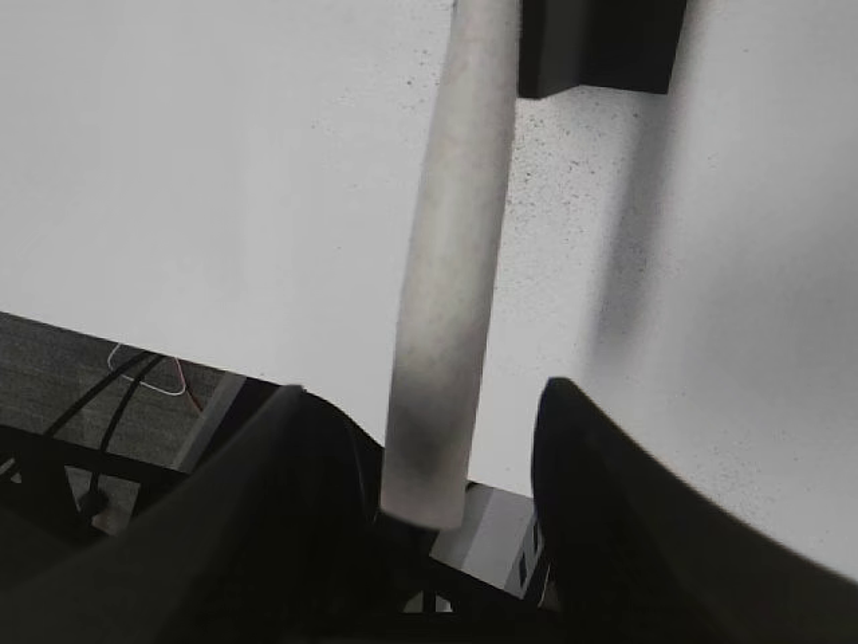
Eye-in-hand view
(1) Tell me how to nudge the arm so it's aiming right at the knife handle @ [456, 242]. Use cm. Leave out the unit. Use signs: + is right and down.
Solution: (+0.6, -3.2)
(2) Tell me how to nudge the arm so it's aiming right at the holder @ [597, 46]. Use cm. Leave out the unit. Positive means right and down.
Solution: (+6.4, -5.7)
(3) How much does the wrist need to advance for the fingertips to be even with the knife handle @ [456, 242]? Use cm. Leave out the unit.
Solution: 1.5
